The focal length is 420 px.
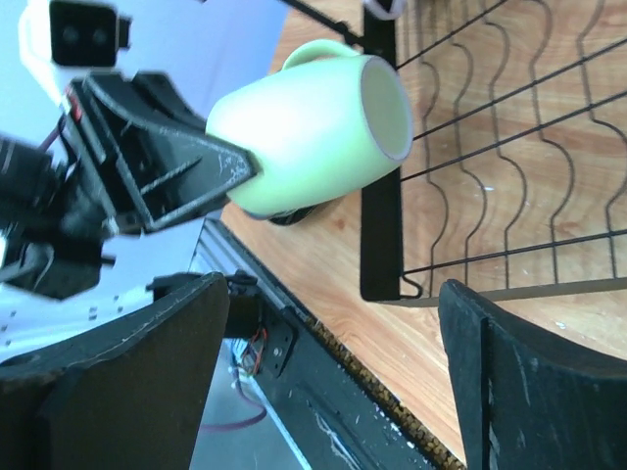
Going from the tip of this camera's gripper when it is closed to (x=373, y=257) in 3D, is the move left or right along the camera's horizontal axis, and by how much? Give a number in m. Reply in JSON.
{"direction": "right", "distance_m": 0.046}

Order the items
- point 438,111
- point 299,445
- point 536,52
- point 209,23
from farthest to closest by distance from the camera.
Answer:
point 209,23 > point 299,445 > point 438,111 > point 536,52

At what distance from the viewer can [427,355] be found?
372 millimetres

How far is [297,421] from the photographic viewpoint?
0.504m

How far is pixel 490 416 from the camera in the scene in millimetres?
91

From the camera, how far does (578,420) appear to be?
55 millimetres

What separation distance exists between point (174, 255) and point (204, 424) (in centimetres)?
32.4

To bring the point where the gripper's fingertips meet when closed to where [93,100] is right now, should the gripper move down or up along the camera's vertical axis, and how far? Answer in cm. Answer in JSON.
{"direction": "up", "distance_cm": 9.7}

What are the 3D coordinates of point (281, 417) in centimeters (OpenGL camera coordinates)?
(-3.9, -22.9, -53.2)

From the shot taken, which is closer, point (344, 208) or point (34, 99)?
point (344, 208)

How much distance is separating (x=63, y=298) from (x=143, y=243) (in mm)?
463

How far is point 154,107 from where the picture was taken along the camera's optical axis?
0.894 feet

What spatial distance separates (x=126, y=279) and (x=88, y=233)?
539 mm

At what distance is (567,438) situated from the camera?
0.058 metres

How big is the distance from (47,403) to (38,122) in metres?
0.735

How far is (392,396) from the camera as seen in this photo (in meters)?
0.406

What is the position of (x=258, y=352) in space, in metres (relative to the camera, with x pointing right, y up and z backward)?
(-0.075, -0.162, -0.591)

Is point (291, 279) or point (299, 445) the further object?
point (291, 279)

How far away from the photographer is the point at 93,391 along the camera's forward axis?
7.6 cm

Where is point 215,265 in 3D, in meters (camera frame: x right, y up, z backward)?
(-0.177, -0.056, -0.783)

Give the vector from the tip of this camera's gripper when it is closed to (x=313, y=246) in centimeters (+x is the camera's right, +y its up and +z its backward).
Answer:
(-0.5, 0.3, -39.5)

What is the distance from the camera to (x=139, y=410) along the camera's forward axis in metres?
0.091

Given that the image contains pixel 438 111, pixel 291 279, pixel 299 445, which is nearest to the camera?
pixel 438 111

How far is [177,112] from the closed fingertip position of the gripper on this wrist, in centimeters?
18.0

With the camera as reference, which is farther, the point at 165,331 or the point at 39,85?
the point at 39,85

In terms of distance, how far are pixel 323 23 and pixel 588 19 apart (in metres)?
0.215
